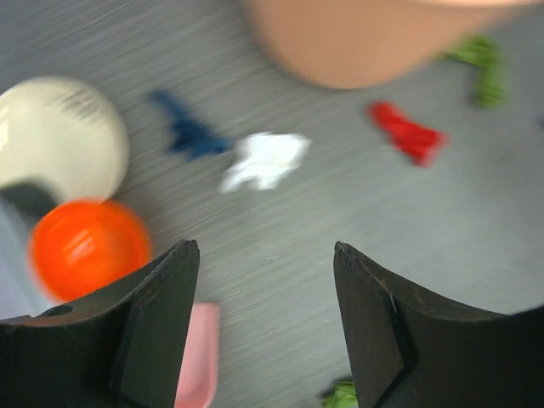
If you guide a person sharing the camera's view toward the orange bowl at [87, 244] by clock directions, with 12 straight ahead, is it closer to 3 o'clock or 9 o'clock?
[1] 9 o'clock [2] 3 o'clock
Answer: 1
To get the blue scrap at [193, 135] closer to the gripper, should someone slide it right or left in the camera image?
[1] left [2] right
Answer: 2
Someone who gets it right says the pink dustpan is on which side of the gripper in the camera view, right or left?
[1] right [2] left
Answer: 2
Are both of these false from the camera's view: 'the pink dustpan is left of the gripper' and 'the gripper is right of the pink dustpan'?
[1] no [2] yes
Answer: 1
